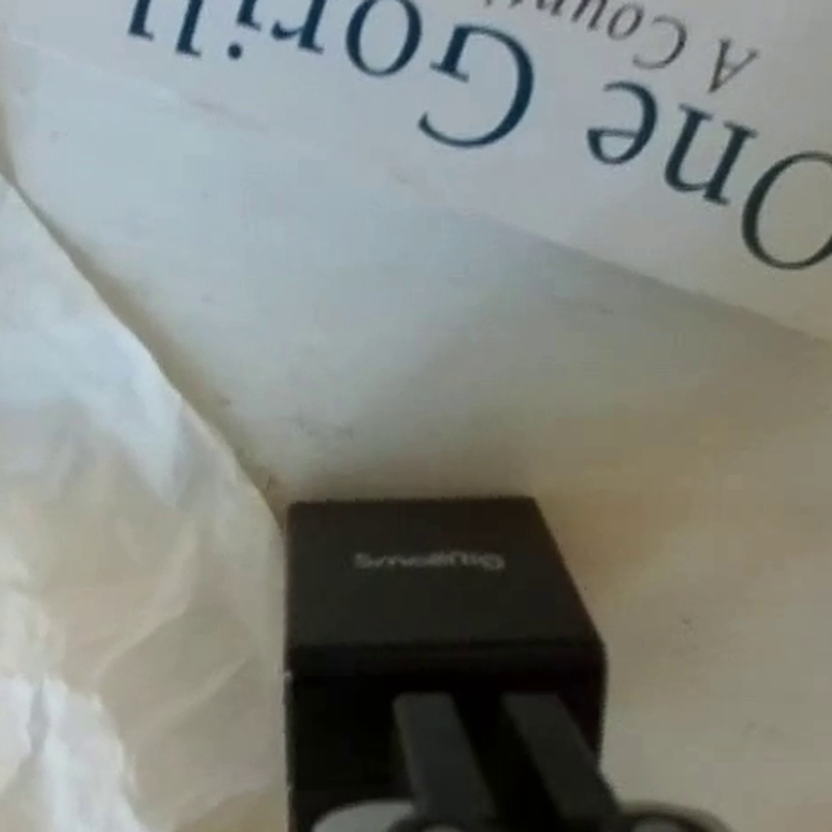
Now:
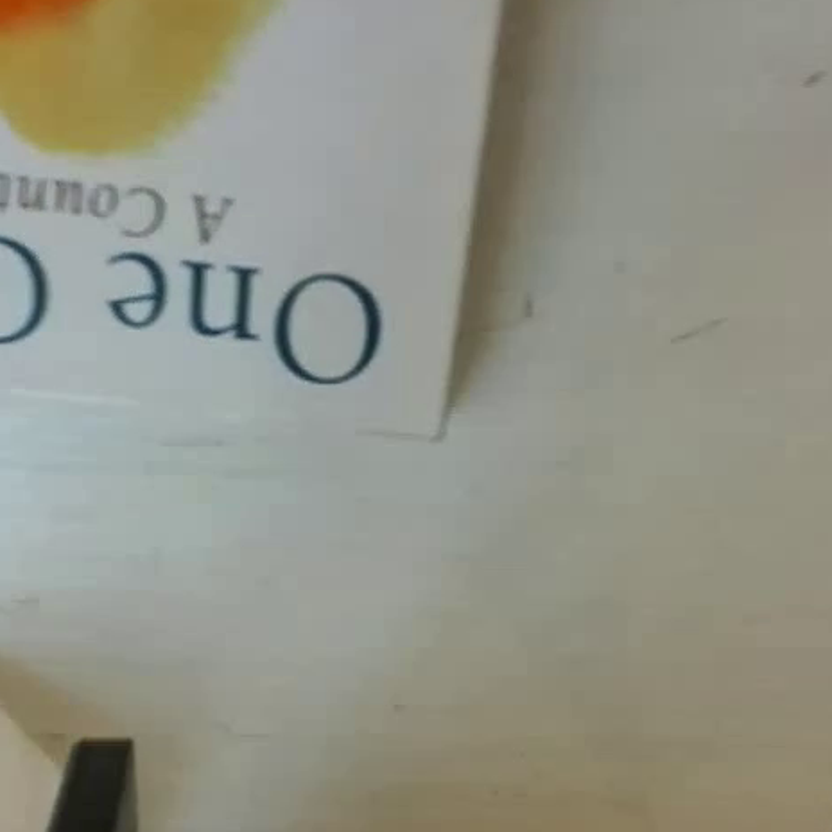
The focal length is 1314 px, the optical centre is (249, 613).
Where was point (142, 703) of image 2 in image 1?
hidden
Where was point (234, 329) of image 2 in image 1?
[706, 188]
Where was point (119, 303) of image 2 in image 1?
[598, 133]
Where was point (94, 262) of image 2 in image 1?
[589, 83]
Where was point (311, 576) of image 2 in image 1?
[652, 470]
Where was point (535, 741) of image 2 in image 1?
[808, 686]
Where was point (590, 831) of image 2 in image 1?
[828, 786]
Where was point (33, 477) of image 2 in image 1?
[405, 304]
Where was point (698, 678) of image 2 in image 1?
out of view
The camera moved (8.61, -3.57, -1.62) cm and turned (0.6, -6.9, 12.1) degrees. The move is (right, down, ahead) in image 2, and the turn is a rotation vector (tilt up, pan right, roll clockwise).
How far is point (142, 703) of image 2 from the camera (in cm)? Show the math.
In image 1: hidden, so can't triangulate
Depth by eye ~ 27.1 cm
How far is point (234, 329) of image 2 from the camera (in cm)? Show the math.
In image 1: (706, 188)
Lens distortion: small
With the camera's turn undone = (706, 188) rotated by (-0.6, 6.9, -12.1) degrees = (784, 77)
Disparity in x = 784 - 234 = 550 px
Pixels from centre = 784 - 249 = 535 px
Depth = (focal length * move right - pixels from centre * move ahead) / disparity = (1314 * 8.61 - 535 * (-1.62)) / 550 = (11313.54 - (-866.7)) / 550 = 12180.24 / 550 = 22.1 cm
